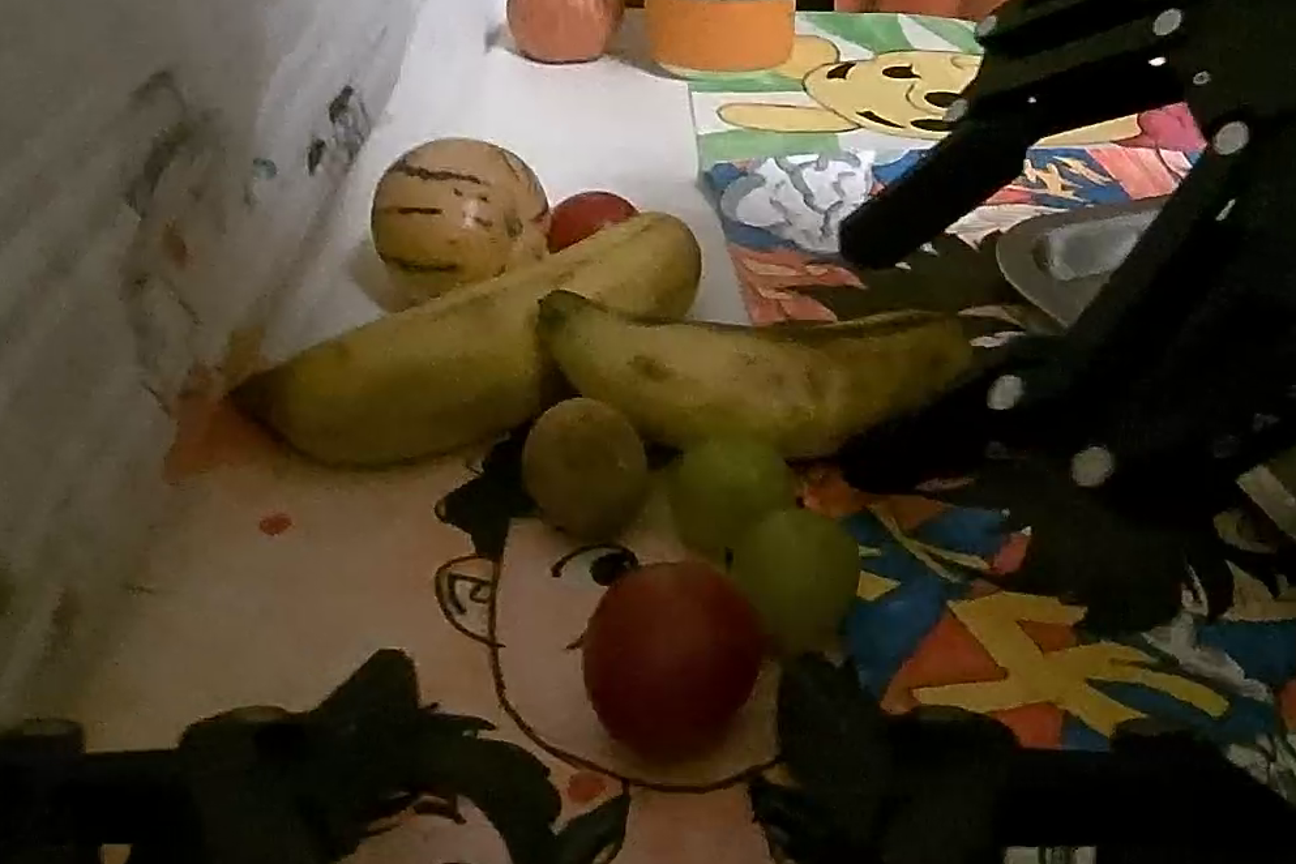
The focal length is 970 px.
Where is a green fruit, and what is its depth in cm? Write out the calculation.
Position in the image: (765, 525)
Opposite edges: (765, 515), (840, 633)
Span in pixels = sqrt((840 - 765)^2 + (633 - 515)^2) = 140 px
Physical span ≈ 2.6 cm
Depth = focal length * physical span / span in pixels = 970 * 2.6 / 140 = 18.0 cm
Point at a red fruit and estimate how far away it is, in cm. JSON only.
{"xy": [676, 658], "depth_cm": 14.9}
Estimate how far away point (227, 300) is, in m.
0.192
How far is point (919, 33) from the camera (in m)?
0.507
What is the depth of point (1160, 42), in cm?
15.3
